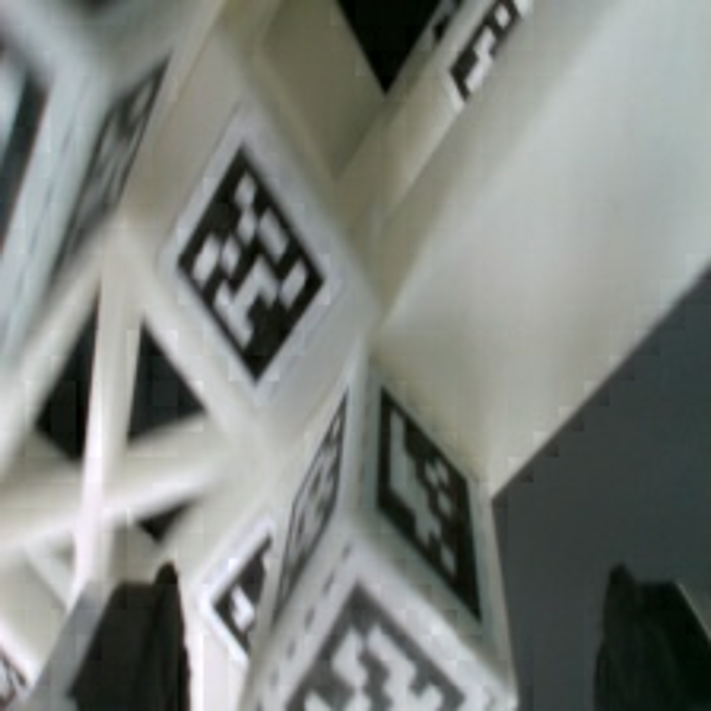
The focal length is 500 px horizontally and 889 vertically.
Prompt: camera to the spot at pixel (x=306, y=363) distance pls
Give it in inches. Digits only.
Response: 3.8

Prompt: camera to the marker cube near (x=398, y=477) distance pls
Give it in inches. Digits only.
Response: 3.1

Prompt: camera to the spot at pixel (x=388, y=68) distance pls
Give it in inches. Digits only.
Response: 7.0

Prompt: camera to the spot at pixel (x=658, y=528) distance pls
Give it in inches. Digits only.
Response: 8.9

Prompt: camera to the spot at pixel (x=318, y=649) distance pls
Give it in inches. Digits only.
Response: 2.9

Prompt: camera to the spot at pixel (x=103, y=420) distance pls
Give it in inches. Digits only.
Response: 4.4

Prompt: camera to the spot at pixel (x=455, y=572) distance pls
Give it in inches. Digits only.
Response: 3.0

